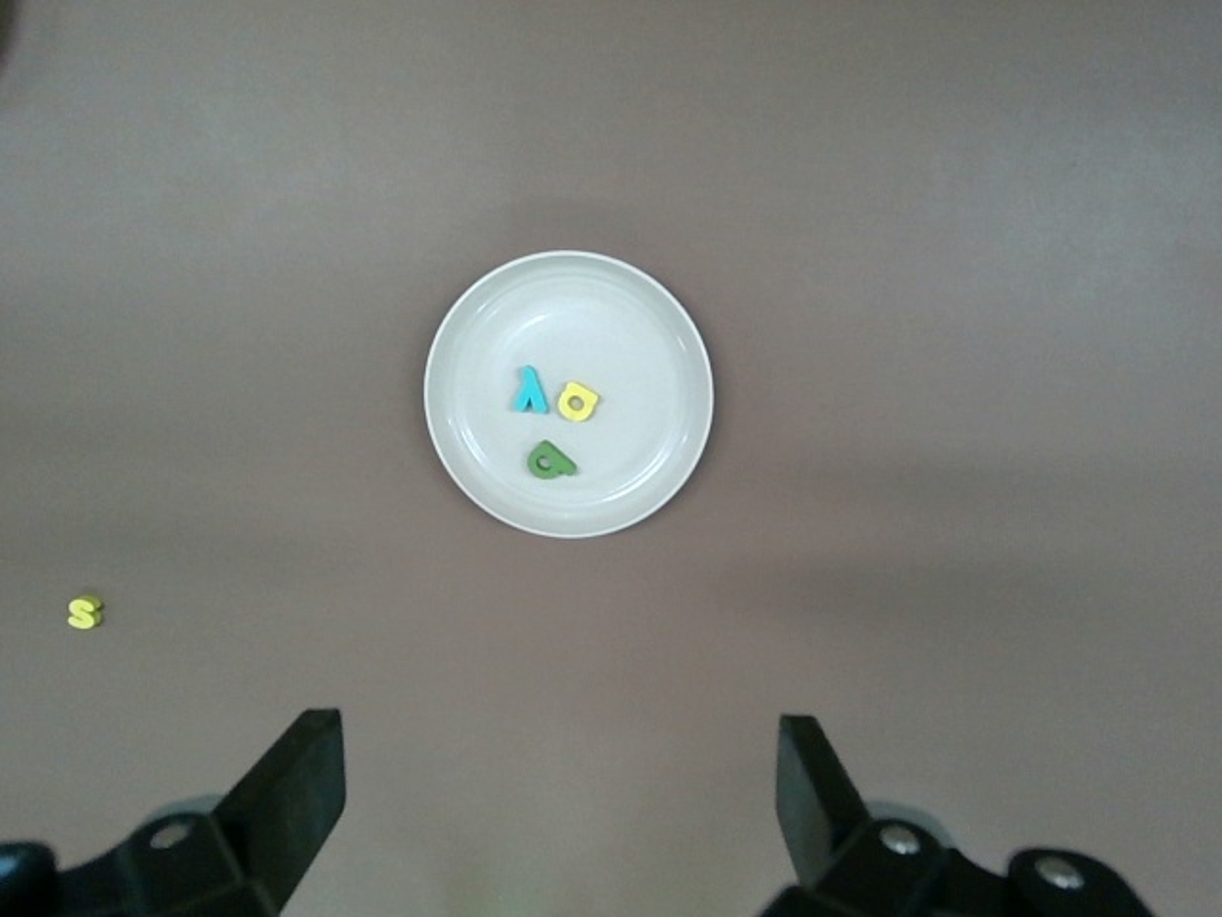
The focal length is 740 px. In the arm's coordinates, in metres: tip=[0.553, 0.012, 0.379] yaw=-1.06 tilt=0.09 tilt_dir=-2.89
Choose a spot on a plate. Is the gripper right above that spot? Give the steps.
Plate: pixel (579, 316)
Going straight down, the gripper lands at: (607, 438)
Error right in the picture ≈ -0.019 m
Error up in the picture ≈ 0.087 m
Picture right, in the arm's axes = (cos(yaw), sin(yaw)) = (cos(-1.06), sin(-1.06)) = (0.489, -0.872)
Picture up, in the arm's axes = (-sin(yaw), cos(yaw)) = (0.872, 0.489)
Move = error right * picture right + error up * picture up = -0.019 * (0.489, -0.872) + 0.087 * (0.872, 0.489) = (0.067, 0.059) m
New position = tip + move = (0.553, 0.012) + (0.067, 0.059) = (0.620, 0.071) m
Length of the move = sqrt(0.067^2 + 0.059^2) = 0.089 m
Lined up (within 0.02 m)? 0.089 >= 0.02, so no
